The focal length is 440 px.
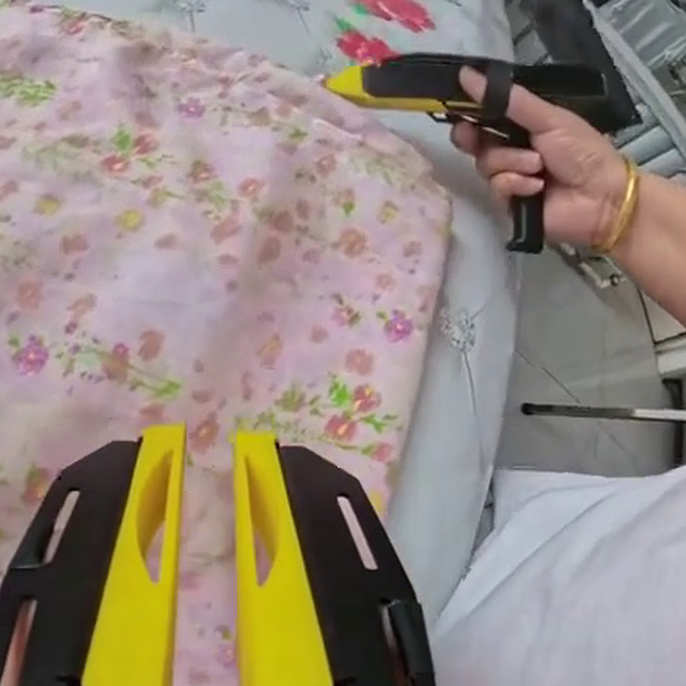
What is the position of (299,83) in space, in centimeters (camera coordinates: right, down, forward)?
(-1.9, -17.3, 27.4)

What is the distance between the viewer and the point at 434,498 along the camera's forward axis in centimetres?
25.6

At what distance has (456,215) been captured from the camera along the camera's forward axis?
0.34m

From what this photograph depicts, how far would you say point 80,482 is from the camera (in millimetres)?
81

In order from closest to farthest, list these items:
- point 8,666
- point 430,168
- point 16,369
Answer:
point 8,666 → point 16,369 → point 430,168

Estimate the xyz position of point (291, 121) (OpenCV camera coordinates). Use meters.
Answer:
(-0.025, -0.138, 0.261)

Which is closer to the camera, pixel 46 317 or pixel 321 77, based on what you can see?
pixel 46 317

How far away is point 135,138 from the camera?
0.22 meters

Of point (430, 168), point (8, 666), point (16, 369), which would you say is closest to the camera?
point (8, 666)

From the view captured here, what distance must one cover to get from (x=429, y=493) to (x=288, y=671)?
8.27 inches

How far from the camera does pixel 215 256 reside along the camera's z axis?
0.21 m

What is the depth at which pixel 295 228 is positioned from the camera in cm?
24.4

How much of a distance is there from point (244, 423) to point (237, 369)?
2.6 centimetres

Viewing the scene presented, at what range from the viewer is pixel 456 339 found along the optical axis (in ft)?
0.98

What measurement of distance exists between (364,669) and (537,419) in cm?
169.5

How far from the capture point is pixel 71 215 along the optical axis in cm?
18.7

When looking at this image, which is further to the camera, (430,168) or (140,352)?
(430,168)

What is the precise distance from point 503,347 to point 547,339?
61.61 inches

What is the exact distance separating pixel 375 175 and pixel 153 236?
14.7 cm

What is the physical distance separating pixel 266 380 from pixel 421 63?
0.724 ft

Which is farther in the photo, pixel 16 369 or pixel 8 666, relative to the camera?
pixel 16 369

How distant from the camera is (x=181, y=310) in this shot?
7.79 inches

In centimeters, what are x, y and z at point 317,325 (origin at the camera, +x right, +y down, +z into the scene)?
(-1.3, -0.9, 23.9)
